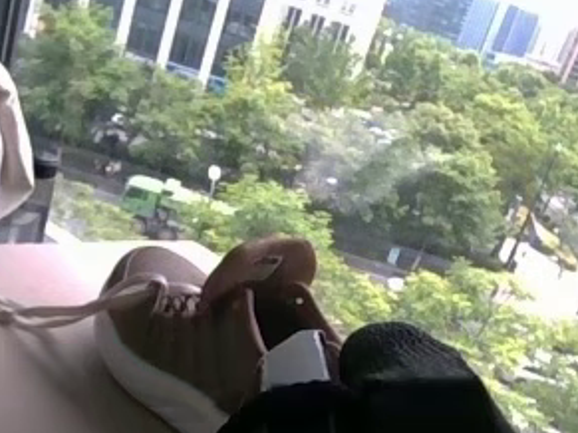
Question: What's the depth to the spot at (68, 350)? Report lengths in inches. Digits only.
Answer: 20.5

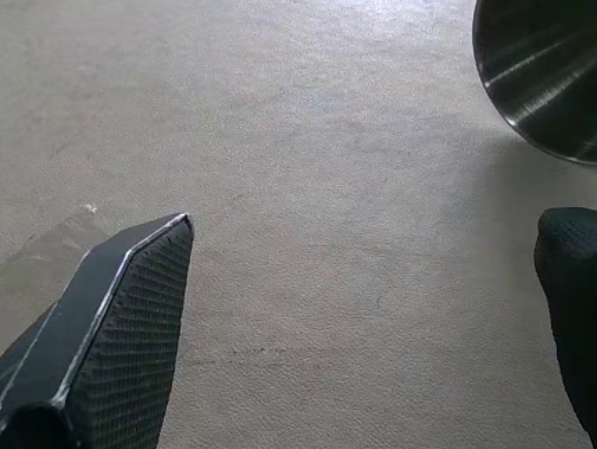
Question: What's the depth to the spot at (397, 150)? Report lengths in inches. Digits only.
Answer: 6.4

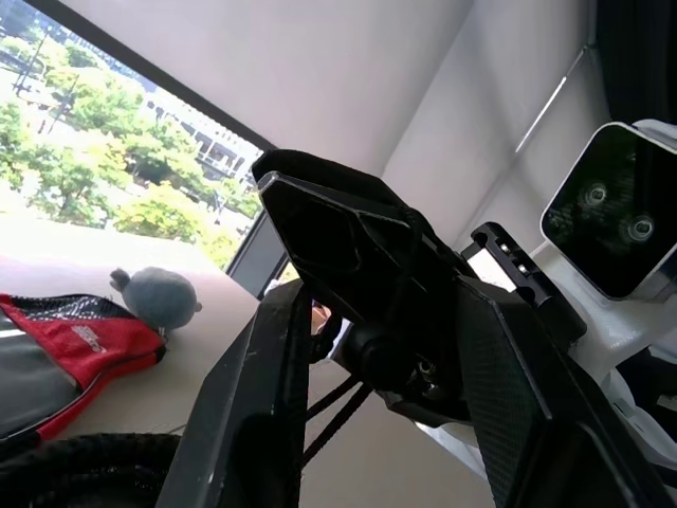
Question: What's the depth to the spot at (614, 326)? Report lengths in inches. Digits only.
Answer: 5.3

